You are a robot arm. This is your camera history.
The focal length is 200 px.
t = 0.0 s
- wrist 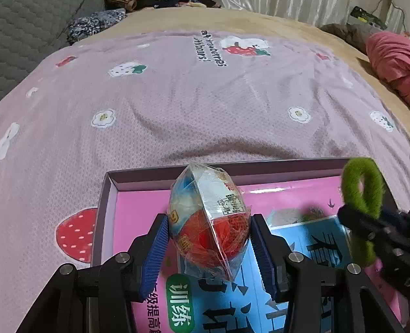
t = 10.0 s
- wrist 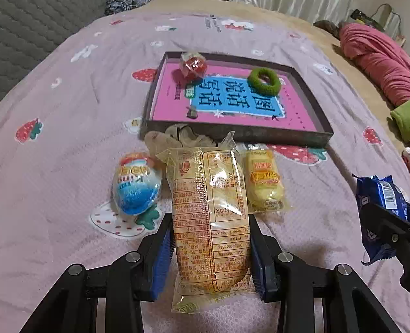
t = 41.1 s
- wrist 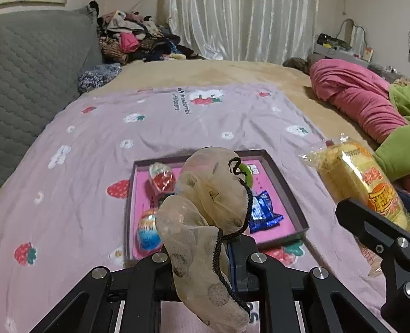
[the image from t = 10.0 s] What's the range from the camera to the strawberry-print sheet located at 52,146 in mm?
The camera sees the strawberry-print sheet located at 52,146 at a depth of 241 millimeters.

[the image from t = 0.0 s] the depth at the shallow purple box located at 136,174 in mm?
The range from the camera to the shallow purple box located at 136,174 is 171 millimeters.

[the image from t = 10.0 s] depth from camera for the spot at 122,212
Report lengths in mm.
In camera coordinates, the spot at 122,212 has a depth of 202 millimeters.

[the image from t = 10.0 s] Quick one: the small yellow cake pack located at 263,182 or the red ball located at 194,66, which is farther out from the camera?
Checking the red ball located at 194,66 against the small yellow cake pack located at 263,182, the farther from the camera turns out to be the red ball.

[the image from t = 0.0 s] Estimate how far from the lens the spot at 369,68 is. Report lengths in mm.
The spot at 369,68 appears at a camera distance of 550 millimeters.

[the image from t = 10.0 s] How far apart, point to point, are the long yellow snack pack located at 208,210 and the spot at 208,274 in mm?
The 3D distance between the long yellow snack pack located at 208,210 and the spot at 208,274 comes to 33 millimeters.

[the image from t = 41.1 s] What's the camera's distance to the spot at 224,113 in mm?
The picture puts the spot at 224,113 at a depth of 640 millimeters.

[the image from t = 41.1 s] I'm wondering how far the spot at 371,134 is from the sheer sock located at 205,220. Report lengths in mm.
The direct distance between the sheer sock located at 205,220 and the spot at 371,134 works out to 816 millimeters.

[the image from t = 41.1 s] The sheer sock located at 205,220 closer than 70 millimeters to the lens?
no

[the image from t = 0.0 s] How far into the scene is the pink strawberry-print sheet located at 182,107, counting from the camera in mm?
The distance from the camera to the pink strawberry-print sheet located at 182,107 is 252 millimeters.

